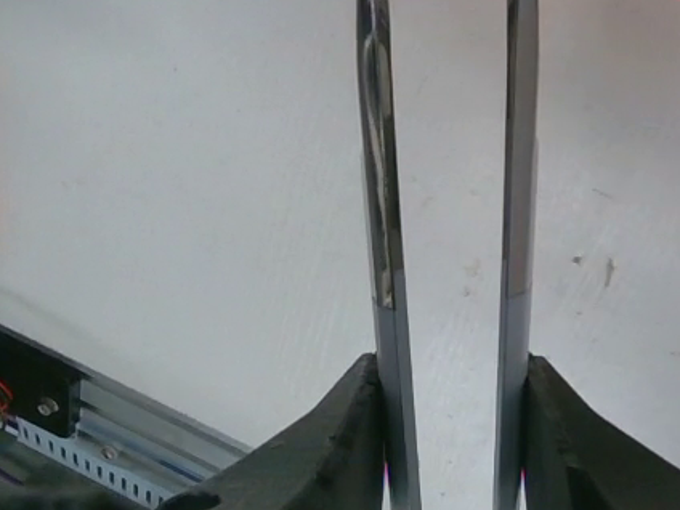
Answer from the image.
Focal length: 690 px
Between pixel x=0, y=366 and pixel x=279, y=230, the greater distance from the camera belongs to pixel x=0, y=366.
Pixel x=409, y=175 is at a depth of 0.335 m.
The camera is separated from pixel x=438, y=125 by 0.318 m.
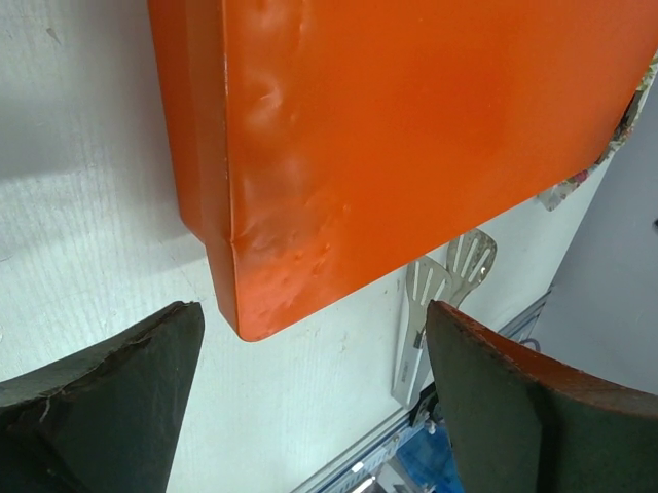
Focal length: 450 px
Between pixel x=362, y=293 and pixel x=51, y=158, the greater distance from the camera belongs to pixel x=362, y=293.
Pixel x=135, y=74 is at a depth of 0.163 m.
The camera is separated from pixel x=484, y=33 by 0.174 m.
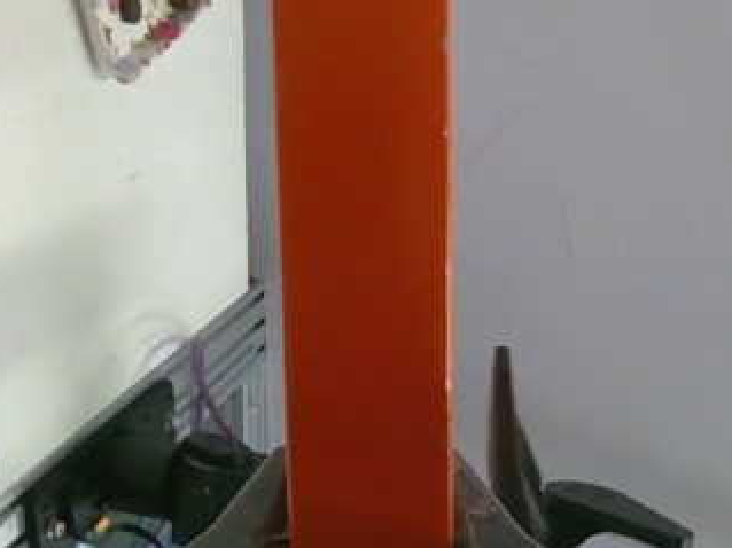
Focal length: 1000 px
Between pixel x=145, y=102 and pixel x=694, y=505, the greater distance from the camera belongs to pixel x=694, y=505.
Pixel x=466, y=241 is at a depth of 0.965 m.
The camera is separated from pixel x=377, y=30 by 0.094 m.
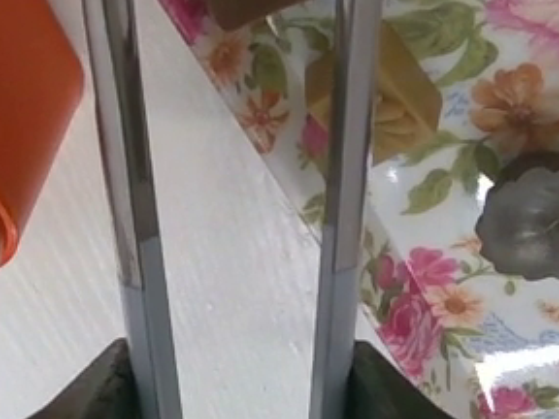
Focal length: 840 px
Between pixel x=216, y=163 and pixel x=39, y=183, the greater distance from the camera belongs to pixel x=216, y=163.
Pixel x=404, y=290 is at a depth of 0.218 m.
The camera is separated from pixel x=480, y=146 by 0.188 m.
